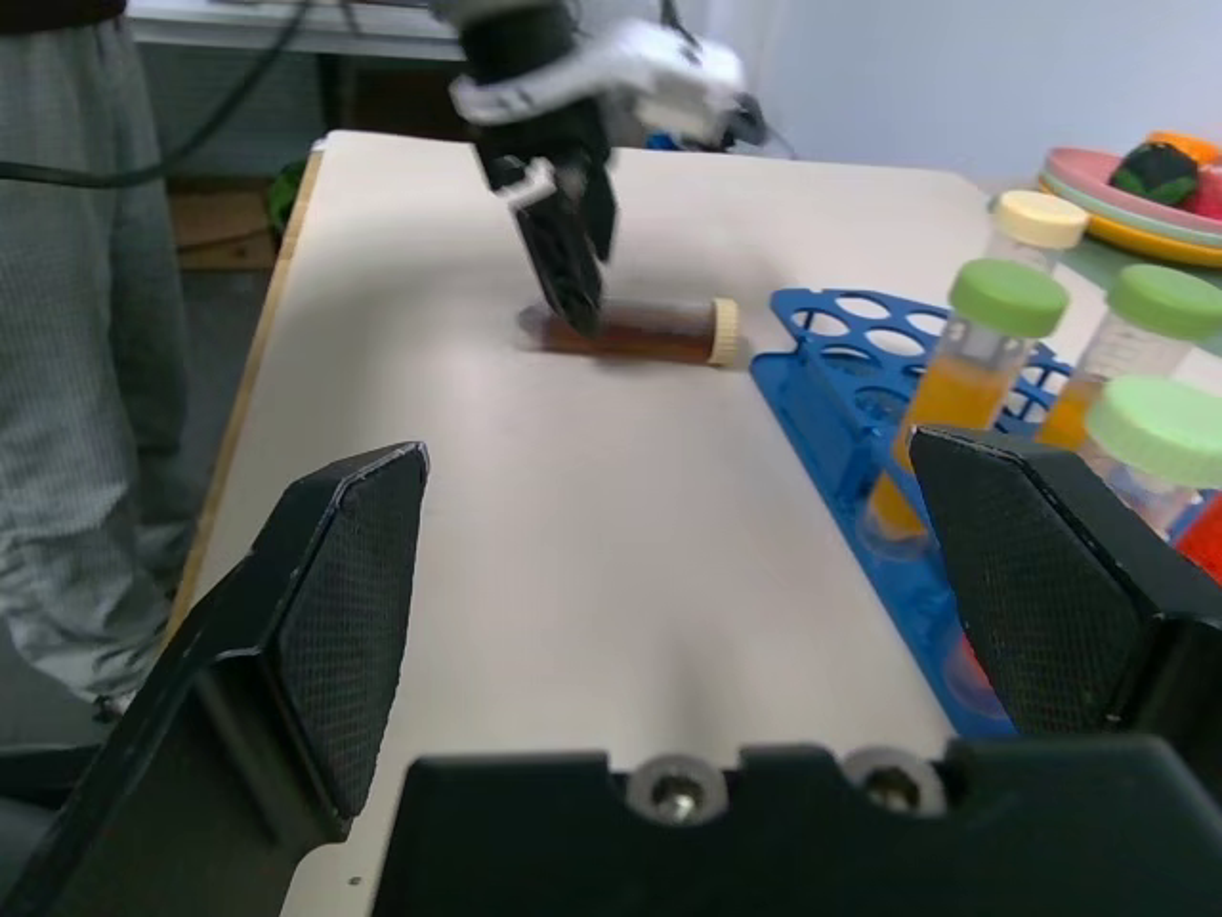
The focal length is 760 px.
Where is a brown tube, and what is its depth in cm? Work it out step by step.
Pixel: (680, 333)
Opposite edges: (531, 333), (737, 333)
Size in pixels = 737 − 531 = 206 px
True size ≈ 10.2 cm
Distance = focal length × true size / size in pixels = 760 × 10.2 / 206 = 37.6 cm
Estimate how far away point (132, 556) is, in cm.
83.3
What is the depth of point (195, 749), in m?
0.057
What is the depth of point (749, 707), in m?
0.229
